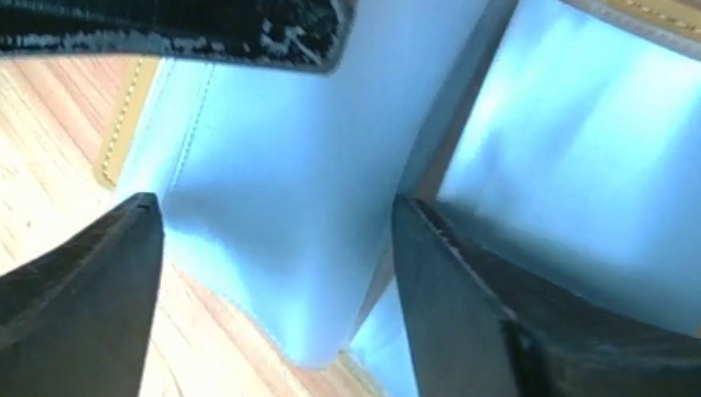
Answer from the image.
**Which is nearer to us in this shot, point <550, 155> or point <192, 164>? Answer in JSON.**
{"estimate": "point <550, 155>"}

**From the camera's viewpoint, is point <309, 278> closer in than point <270, 3>? Answer in JSON.**
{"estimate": false}

**Find the depth of point <415, 92>. Answer in cm. Answer in JSON.**
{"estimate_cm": 13.2}

**So how far away from us is point <145, 244> in this picture? Answer in cm. Answer in JSON.**
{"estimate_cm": 12.7}

